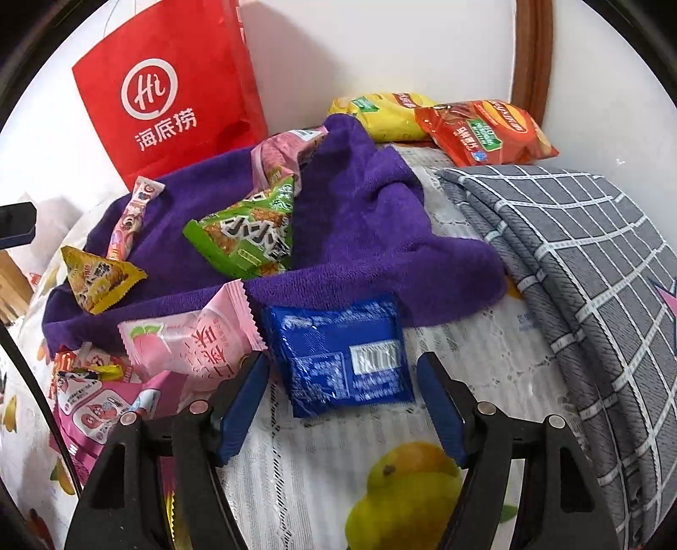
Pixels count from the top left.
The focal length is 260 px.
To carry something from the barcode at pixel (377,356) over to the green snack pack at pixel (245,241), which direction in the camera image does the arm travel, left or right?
left
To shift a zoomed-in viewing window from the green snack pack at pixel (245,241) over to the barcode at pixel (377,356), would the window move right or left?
right
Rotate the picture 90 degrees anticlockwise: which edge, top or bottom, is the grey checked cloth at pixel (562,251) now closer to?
top
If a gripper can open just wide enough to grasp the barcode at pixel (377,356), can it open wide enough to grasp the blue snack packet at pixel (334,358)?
no
